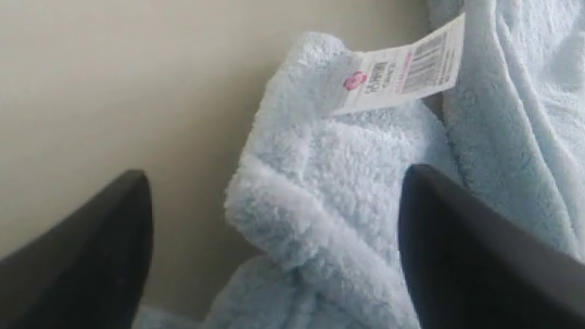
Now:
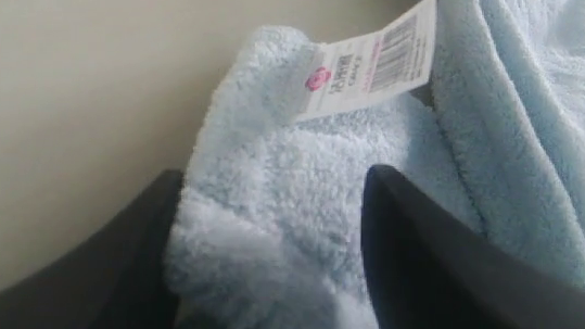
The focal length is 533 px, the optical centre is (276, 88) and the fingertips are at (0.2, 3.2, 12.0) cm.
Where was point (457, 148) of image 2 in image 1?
[464, 158]
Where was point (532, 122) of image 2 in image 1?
[536, 138]
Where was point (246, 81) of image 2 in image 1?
[297, 76]
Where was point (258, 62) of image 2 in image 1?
[307, 61]
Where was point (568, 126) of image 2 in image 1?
[560, 151]
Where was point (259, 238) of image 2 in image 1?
[307, 198]
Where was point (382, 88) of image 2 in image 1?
[412, 91]
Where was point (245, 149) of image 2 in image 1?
[295, 129]
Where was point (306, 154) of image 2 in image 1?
[343, 139]
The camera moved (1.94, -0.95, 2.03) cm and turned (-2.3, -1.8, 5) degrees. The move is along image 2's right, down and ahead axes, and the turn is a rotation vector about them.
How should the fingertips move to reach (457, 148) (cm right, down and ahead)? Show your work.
Match in image 1: (464, 158)
Lens distortion: small
With the camera's turn undone = (464, 158) rotated by (2.3, 1.8, -5) degrees = (487, 120)
Shift in x = 487 − 457 = 30 px
Pixels from centre = 487 − 276 = 211 px
Depth = (focal length × move right − pixels from centre × move ahead) / shift = (533 × 1.94 − 211 × 2.03) / 30 = (1034.02 − 428.33) / 30 = 605.69 / 30 = 20.2 cm
Right of the camera = (x − centre x) × depth / focal length = (457 − 276) × 20.2 / 533 = 6.9 cm
Down from the camera = (y − centre y) × depth / focal length = (148 − 88) × 20.2 / 533 = 2.3 cm
From the fingertips = (right, down, depth) − fingertips = (6.9, 2.3, 20.2) − (0.2, 3.2, 12.0) = (6.7, -0.9, 8.2) cm
Between the fingers? no
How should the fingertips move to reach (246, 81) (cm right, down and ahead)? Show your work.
Match in image 1: (297, 76)
Lens distortion: small
With the camera's turn undone = (297, 76) rotated by (2.3, 1.8, -5) degrees = (312, 52)
Shift in x = 312 − 246 = 66 px
Pixels from centre = 312 − 276 = 36 px
Depth = (focal length × move right − pixels from centre × move ahead) / shift = (533 × 1.94 − 36 × 2.03) / 66 = (1034.02 − 73.08) / 66 = 960.94 / 66 = 14.6 cm
Right of the camera = (x − centre x) × depth / focal length = (246 − 276) × 14.6 / 533 = -0.8 cm
Down from the camera = (y − centre y) × depth / focal length = (81 − 88) × 14.6 / 533 = -0.2 cm
From the fingertips = (right, down, depth) − fingertips = (-0.8, -0.2, 14.6) − (0.2, 3.2, 12.0) = (-1.0, -3.4, 2.6) cm
Between the fingers? no
